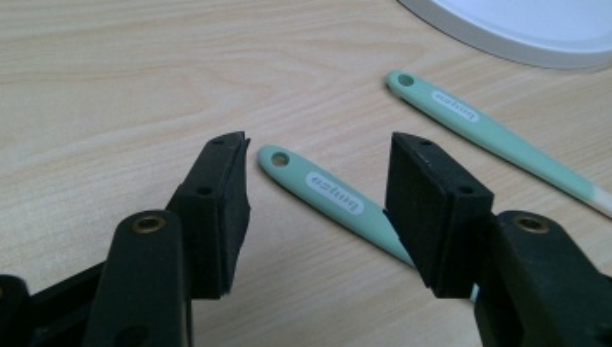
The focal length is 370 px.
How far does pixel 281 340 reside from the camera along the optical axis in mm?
119

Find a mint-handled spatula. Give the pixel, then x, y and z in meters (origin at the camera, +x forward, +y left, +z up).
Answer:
(481, 126), at (0.173, -0.080, 0.021)

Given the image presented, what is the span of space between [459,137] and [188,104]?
0.409 ft

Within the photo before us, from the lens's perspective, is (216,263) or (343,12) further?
(343,12)

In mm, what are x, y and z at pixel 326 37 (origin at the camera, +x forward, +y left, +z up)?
(194, -11, 72)

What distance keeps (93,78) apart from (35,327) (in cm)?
12.1

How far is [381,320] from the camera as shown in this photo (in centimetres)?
12.9

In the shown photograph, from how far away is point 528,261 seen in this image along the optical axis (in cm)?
6.4

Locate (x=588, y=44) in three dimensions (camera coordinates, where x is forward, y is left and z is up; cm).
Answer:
(22.2, -16.7, 7.6)

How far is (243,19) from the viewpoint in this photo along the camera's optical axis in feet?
0.616

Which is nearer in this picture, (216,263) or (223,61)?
(216,263)

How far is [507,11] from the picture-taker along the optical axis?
22.2cm

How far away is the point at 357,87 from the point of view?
181 millimetres

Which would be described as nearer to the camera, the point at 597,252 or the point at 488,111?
the point at 597,252

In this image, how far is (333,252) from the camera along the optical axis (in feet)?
0.450

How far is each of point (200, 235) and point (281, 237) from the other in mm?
62

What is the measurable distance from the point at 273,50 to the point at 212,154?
10.5 cm

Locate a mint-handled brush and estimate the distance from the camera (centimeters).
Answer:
[330, 192], 14.0 centimeters

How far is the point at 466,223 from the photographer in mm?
78
